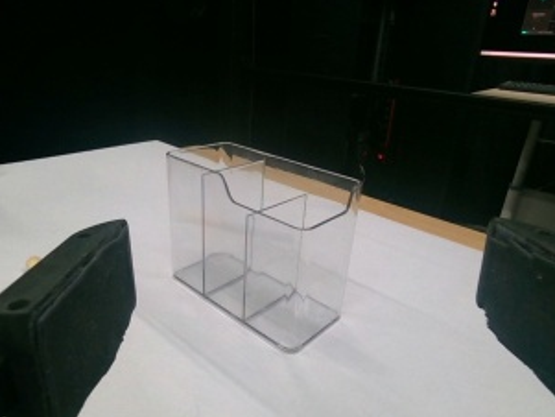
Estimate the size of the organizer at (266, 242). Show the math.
Actual size ≈ 13.3 cm
Edge pixels: (172, 231), (350, 263)
Size in the image = sqrt((350 - 172)^2 + (263 - 231)^2) = 181 px
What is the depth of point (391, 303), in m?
0.31
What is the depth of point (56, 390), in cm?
6.2
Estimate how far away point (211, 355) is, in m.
0.25
